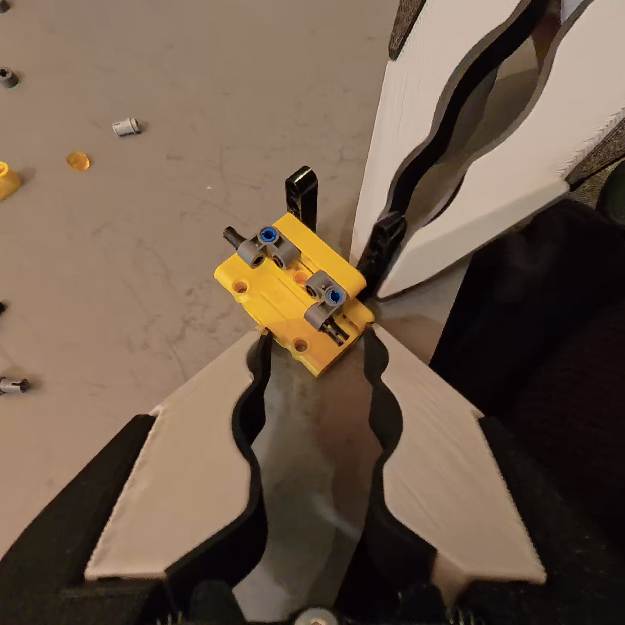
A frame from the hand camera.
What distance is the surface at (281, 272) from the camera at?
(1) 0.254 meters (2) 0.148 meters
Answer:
2
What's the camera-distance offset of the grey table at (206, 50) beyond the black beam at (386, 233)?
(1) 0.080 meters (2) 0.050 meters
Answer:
1
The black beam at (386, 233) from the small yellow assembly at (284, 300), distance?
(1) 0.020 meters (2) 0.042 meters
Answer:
2
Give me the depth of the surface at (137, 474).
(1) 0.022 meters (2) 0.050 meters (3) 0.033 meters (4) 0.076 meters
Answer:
4
